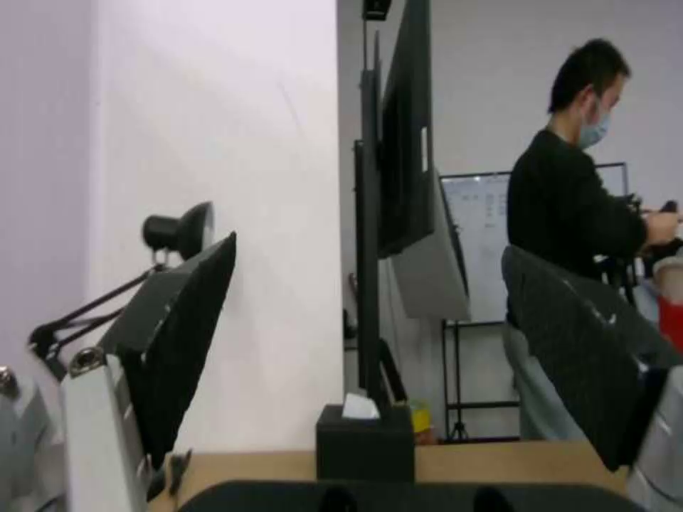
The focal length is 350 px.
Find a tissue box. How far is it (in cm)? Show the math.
Position in the image: (368, 450)
Endpoints: (316, 442), (413, 444)
Span in the image = sqrt((413 - 316)^2 + (444 - 442)^2) = 97 px
True span: about 19.2 cm
Distance from the camera = focal length * true span / span in the image = 350 * 19.2 / 97 = 69.3 cm
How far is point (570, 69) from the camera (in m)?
1.312
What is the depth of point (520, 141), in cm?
287.7
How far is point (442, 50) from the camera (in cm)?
297.4
